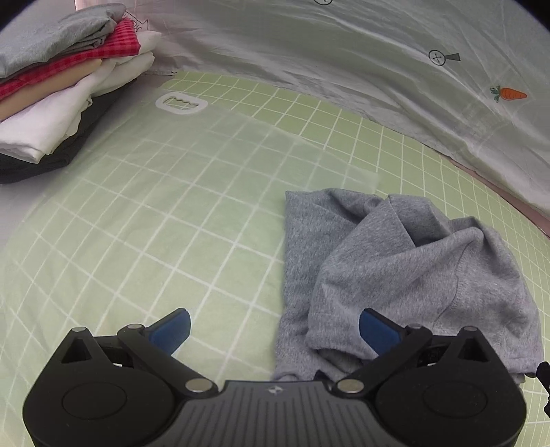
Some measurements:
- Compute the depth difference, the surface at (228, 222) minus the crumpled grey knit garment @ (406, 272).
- 7.6cm
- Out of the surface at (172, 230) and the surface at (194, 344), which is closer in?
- The surface at (194, 344)
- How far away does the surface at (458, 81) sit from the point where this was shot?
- 25.3cm
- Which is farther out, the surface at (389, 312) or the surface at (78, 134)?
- The surface at (78, 134)
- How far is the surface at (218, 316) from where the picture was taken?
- 20.1cm
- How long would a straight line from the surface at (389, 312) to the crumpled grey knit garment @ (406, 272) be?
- 3.6cm
